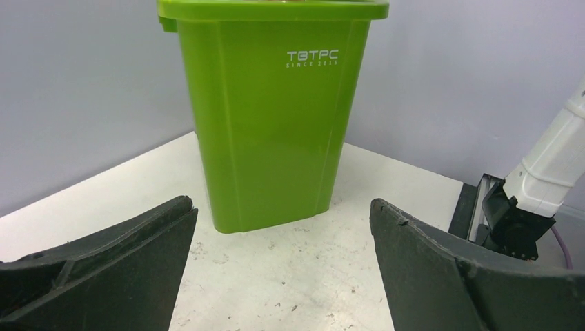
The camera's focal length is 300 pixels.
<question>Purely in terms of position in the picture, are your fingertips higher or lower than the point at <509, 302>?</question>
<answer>Higher.</answer>
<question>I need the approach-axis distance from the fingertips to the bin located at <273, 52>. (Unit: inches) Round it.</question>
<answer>11 in.</answer>
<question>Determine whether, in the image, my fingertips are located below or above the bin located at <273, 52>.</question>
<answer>Below.</answer>
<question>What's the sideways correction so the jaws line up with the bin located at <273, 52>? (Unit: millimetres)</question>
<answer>Left 20 mm.</answer>
